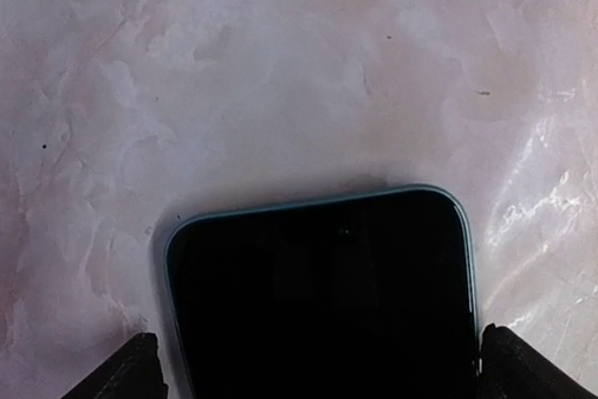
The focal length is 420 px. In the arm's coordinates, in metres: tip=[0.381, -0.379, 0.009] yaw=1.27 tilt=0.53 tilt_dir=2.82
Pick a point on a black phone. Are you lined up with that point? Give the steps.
Black phone: pixel (326, 317)
Going straight down, the gripper lands at: (320, 357)
Offset right in the image ≈ 0.002 m
Offset up in the image ≈ 0.011 m
Image right, in the arm's axes = (cos(yaw), sin(yaw)) = (cos(1.27), sin(1.27)) = (0.296, 0.955)
Image up, in the arm's axes = (-sin(yaw), cos(yaw)) = (-0.955, 0.296)
Move = offset right * image right + offset up * image up = 0.002 * (0.296, 0.955) + 0.011 * (-0.955, 0.296) = (-0.010, 0.005) m
Target = tip + move = (0.381, -0.379) + (-0.010, 0.005) = (0.371, -0.374) m
Length of the move = sqrt((-0.010)^2 + 0.005^2) = 0.011 m
Lined up (within 0.02 m)? 0.011 < 0.02, so yes
